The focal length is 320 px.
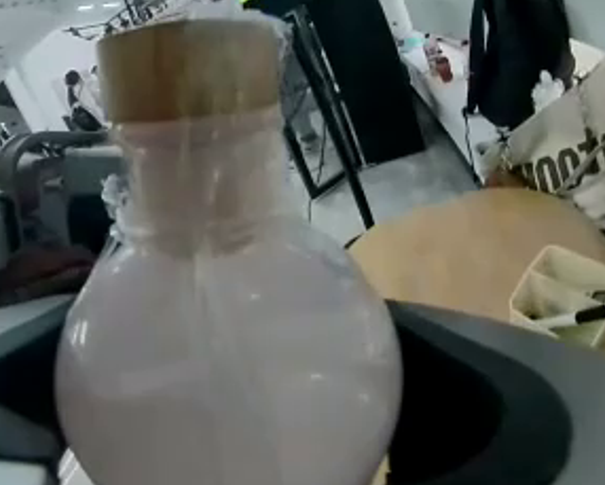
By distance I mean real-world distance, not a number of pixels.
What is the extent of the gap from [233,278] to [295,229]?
0.068 ft

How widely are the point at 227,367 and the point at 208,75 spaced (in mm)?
66

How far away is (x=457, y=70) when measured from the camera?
1.44 metres

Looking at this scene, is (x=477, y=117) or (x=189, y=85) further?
(x=477, y=117)

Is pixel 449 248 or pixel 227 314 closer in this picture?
pixel 227 314

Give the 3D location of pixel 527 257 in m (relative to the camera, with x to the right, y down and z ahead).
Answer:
(0.404, 0.045, 0.552)

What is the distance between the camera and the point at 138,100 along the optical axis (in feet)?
0.20

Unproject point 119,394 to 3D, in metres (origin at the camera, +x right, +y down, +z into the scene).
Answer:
(-0.041, 0.038, 0.069)

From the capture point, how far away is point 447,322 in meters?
0.09

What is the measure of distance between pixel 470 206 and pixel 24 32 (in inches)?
239.94

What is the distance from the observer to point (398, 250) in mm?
702

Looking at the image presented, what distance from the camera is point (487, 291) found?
54.6cm

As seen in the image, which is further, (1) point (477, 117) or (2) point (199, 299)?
(1) point (477, 117)

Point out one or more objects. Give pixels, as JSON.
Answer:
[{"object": "clear round-bellied glass container", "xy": [227, 356]}]

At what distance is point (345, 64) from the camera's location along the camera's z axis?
156.6 cm

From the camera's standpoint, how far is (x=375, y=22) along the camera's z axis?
4.624ft

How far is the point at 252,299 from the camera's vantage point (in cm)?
7.7
